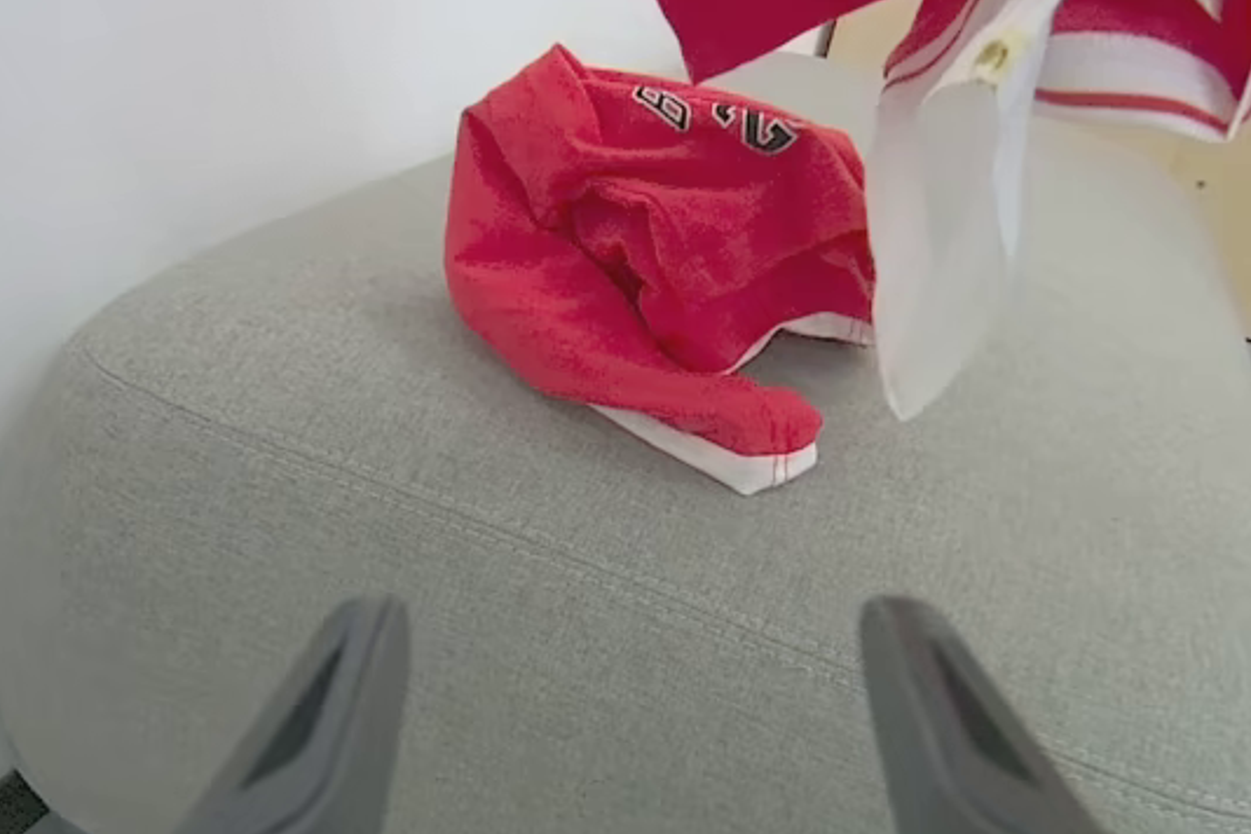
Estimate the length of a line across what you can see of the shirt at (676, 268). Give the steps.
Physical size ≈ 15.7 cm
Opposite edges: (450, 188), (832, 324)
Apparent size = √((832 − 450)² + (324 − 188)²) = 405 px
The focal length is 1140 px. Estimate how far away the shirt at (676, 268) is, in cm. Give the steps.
Distance = focal length × physical size ÷ apparent size = 1140 × 15.7 ÷ 405 = 44.2 cm
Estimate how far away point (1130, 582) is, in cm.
40.8
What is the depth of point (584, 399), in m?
0.413
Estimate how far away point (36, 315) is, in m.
0.507
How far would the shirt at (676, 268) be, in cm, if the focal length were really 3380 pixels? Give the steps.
Distance = focal length × physical size ÷ apparent size = 3380 × 15.7 ÷ 405 = 131.0 cm
